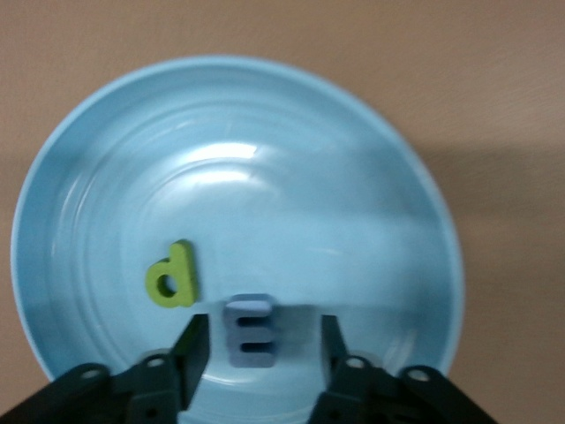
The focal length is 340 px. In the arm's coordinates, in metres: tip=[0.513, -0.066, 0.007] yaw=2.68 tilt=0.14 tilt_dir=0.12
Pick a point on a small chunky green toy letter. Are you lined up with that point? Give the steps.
Small chunky green toy letter: at (177, 267)
Spot straight below the gripper: (264, 342)
Offset right in the image ≈ -0.041 m
Offset up in the image ≈ 0.038 m
Image right, in the arm's axes = (cos(yaw), sin(yaw)) = (cos(2.68), sin(2.68)) = (-0.895, 0.445)
Image up, in the arm's axes = (-sin(yaw), cos(yaw)) = (-0.445, -0.895)
Move = offset right × image right + offset up × image up = -0.041 × (-0.895, 0.445) + 0.038 × (-0.445, -0.895) = (0.020, -0.052) m
New position = tip + move = (0.513, -0.066) + (0.020, -0.052) = (0.533, -0.118) m
Length of the move = √(0.020² + (-0.052)²) = 0.056 m
Lined up (within 0.02 m)? 0.056 ≥ 0.02, so no
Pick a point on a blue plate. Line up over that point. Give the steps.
Blue plate: at (245, 158)
Spot straight below the gripper: (264, 342)
Offset right in the image ≈ -0.007 m
Offset up in the image ≈ 0.089 m
Image right, in the arm's axes = (cos(yaw), sin(yaw)) = (cos(2.68), sin(2.68)) = (-0.895, 0.445)
Image up, in the arm's axes = (-sin(yaw), cos(yaw)) = (-0.445, -0.895)
Move = offset right × image right + offset up × image up = -0.007 × (-0.895, 0.445) + 0.089 × (-0.445, -0.895) = (-0.033, -0.083) m
New position = tip + move = (0.513, -0.066) + (-0.033, -0.083) = (0.480, -0.149) m
Length of the move = √((-0.033)² + (-0.083)²) = 0.089 m
Lined up before moving (within 0.02 m)? 0.089 ≥ 0.02, so no
